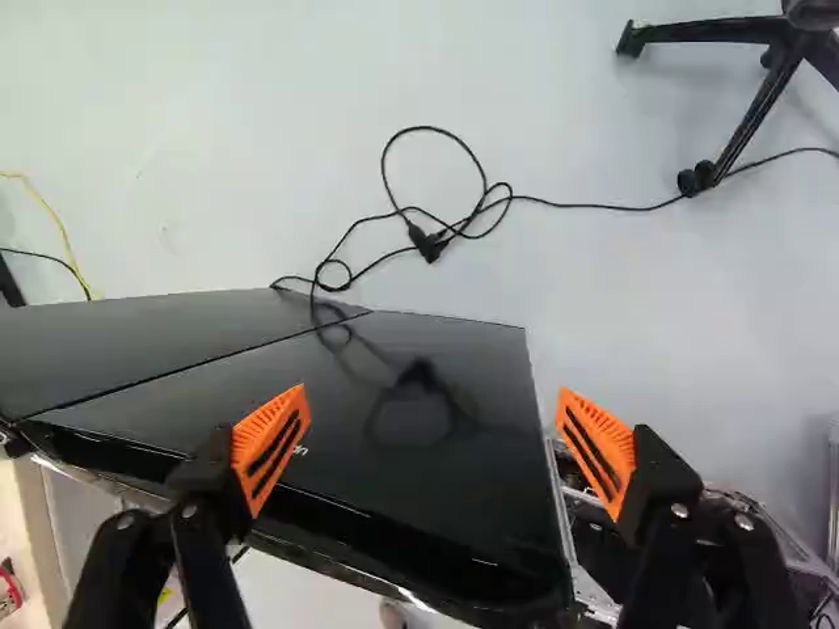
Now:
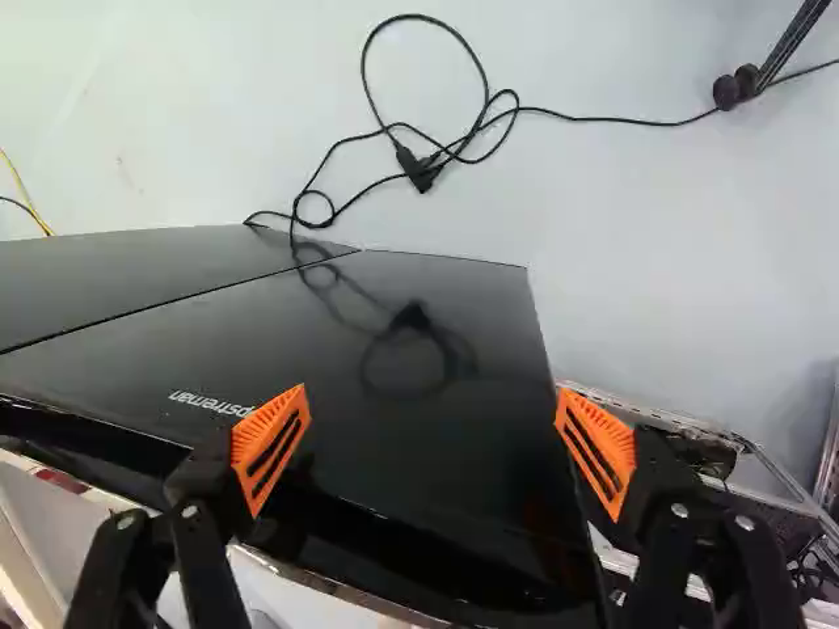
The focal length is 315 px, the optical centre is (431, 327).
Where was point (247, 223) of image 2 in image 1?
[273, 286]
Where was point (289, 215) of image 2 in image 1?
[311, 280]
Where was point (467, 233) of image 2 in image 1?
[470, 298]
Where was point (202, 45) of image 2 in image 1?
[249, 142]
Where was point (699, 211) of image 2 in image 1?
[676, 280]
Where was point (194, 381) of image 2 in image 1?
hidden
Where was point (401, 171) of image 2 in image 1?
[412, 244]
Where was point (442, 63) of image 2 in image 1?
[448, 162]
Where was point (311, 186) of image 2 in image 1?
[332, 256]
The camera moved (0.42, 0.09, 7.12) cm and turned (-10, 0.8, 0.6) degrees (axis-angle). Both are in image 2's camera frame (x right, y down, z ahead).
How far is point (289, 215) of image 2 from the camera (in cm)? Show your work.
Match in image 1: (311, 280)
Lens distortion: small
Without the rotation = (311, 280) rotated by (10, -0.8, -0.6) degrees = (300, 223)
Disparity in x = 300 − 289 = 11 px
Pixels from centre = 300 − 431 = -131 px
Depth = (focal length × move right − pixels from centre × move ahead) ÷ disparity = (315 × 0.42 − (-131) × 7.12) ÷ 11 = (132.3 − (-932.72)) ÷ 11 = 1065.02 ÷ 11 = 96.8 cm
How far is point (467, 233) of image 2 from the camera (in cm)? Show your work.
Match in image 1: (470, 298)
Lens distortion: small
Without the rotation = (470, 298) rotated by (10, -0.8, -0.6) degrees = (466, 241)
Disparity in y = 241 − 233 = 8 px, too small to triangulate
Depth by eye ≈ 85.9 cm
